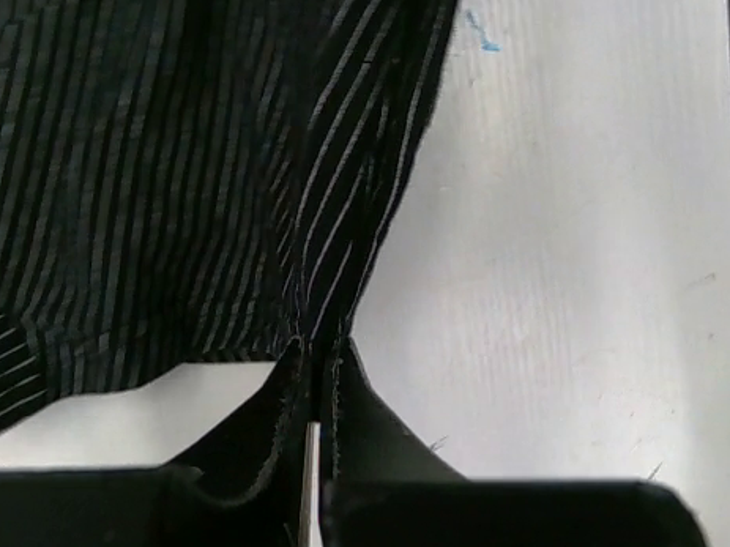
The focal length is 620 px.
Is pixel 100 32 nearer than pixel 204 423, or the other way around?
pixel 100 32

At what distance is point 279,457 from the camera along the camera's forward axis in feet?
0.26

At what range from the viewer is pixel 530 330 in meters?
0.21

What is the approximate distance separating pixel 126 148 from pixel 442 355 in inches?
4.82

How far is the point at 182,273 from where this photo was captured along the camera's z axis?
19.8 centimetres

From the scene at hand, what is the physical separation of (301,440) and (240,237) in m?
0.12

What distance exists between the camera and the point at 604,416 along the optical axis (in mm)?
217

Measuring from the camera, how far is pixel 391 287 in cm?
20.7

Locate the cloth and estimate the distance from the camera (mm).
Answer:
(194,128), 190 mm

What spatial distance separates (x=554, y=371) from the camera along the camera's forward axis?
0.21 m

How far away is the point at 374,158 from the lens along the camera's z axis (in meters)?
0.18

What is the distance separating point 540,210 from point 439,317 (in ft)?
0.16

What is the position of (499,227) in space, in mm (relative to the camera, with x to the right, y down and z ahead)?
(45, -15, 205)

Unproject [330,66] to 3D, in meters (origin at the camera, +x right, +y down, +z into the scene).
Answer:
(-0.010, -0.060, 0.175)

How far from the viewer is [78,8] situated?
0.18 metres

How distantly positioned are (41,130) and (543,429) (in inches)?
7.56

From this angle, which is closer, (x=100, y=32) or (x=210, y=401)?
(x=100, y=32)
